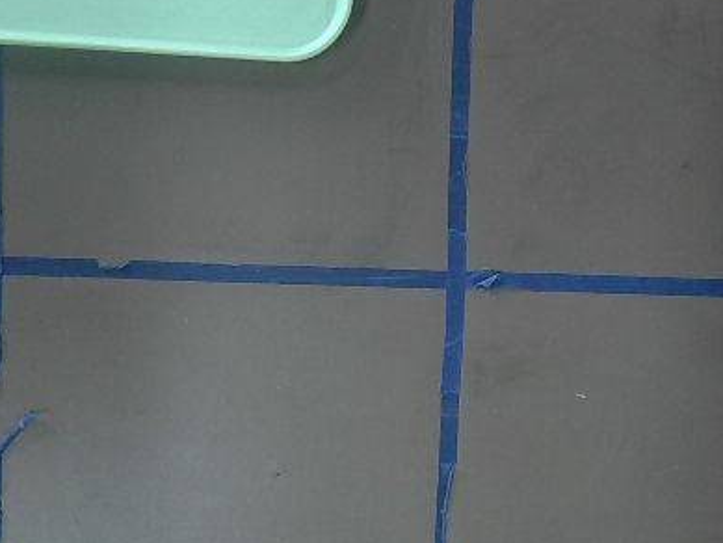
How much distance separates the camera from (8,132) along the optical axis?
1.546ft

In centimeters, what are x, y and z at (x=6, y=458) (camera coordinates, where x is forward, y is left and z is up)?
(47.3, 18.8, -10.0)

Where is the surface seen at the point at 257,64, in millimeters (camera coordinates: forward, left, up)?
(467, 54, 108)

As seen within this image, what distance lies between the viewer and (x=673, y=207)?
0.46m

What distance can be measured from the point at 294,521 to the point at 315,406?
6.5 centimetres

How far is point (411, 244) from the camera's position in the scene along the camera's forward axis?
0.47 meters

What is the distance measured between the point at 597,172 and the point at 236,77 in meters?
0.20

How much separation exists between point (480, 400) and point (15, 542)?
0.26 metres

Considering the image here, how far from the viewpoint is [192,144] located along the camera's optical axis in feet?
1.54

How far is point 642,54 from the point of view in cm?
46.0

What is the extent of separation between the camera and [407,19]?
0.46 m

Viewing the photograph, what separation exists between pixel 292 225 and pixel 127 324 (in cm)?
10.2

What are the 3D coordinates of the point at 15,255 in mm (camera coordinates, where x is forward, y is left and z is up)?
(472, 180, 8)

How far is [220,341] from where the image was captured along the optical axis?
46.9 cm

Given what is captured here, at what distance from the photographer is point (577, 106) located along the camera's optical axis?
461 millimetres

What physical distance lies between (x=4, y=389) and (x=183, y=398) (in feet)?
0.31

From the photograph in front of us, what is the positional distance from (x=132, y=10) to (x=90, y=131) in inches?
2.59

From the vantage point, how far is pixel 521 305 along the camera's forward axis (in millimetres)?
464
